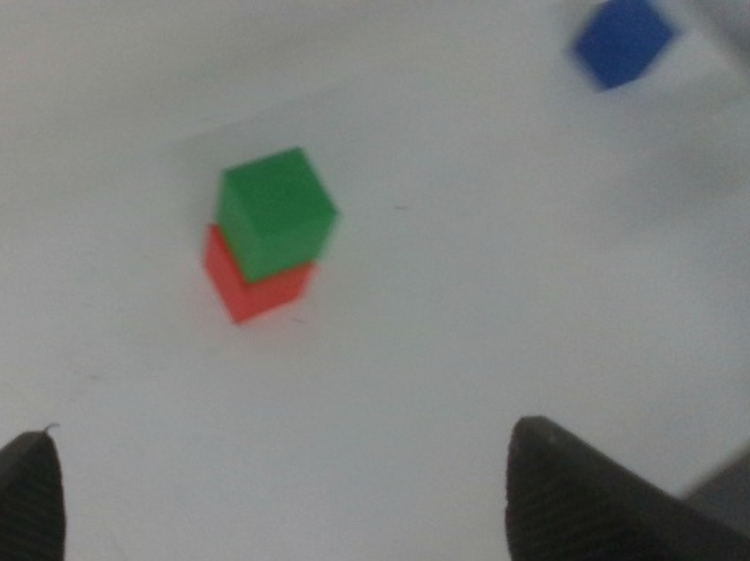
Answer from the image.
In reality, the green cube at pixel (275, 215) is 6.3 cm wide.
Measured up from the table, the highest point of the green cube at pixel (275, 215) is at 10.0 cm.
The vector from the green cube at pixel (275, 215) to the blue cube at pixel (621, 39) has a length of 37.4 cm.
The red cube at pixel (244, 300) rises 5.3 cm from the table.
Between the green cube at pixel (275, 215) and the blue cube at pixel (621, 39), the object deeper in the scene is the blue cube.
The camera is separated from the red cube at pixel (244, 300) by 43.7 cm.
